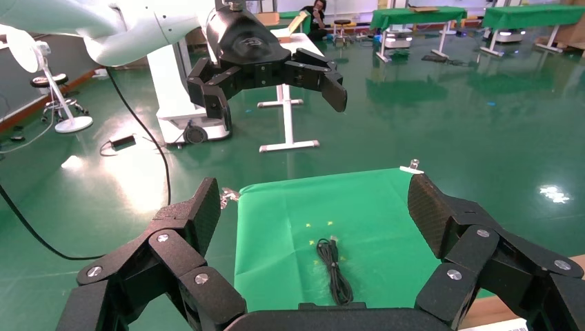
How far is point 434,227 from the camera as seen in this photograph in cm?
12.4

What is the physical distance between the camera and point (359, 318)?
0.219 feet

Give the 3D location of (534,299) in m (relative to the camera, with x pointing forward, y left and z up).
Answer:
(0.089, -0.072, -0.039)

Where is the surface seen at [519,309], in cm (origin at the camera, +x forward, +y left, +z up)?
(9.4, -7.1, -4.5)

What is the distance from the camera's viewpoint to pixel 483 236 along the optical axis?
97 millimetres

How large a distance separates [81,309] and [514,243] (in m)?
0.126

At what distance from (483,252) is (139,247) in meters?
0.107

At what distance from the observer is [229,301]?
0.075m

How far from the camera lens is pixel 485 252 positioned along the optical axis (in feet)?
0.295

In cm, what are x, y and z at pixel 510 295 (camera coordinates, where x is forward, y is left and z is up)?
(9.4, -6.8, -4.0)

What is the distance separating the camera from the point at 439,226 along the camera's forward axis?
119 mm

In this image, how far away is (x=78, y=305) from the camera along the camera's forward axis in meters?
0.075

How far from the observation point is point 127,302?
0.091 metres

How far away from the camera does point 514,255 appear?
9.5 centimetres
